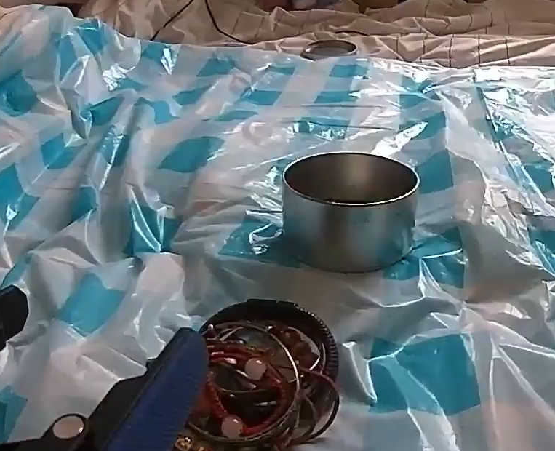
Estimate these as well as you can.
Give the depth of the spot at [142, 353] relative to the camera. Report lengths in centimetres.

24.4 centimetres

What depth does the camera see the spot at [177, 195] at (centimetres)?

38.8 centimetres

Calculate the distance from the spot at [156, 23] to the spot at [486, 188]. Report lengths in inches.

29.9 inches

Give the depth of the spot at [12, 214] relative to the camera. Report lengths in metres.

0.395 metres

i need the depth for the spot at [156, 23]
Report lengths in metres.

0.831 metres

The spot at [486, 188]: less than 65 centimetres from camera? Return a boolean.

True

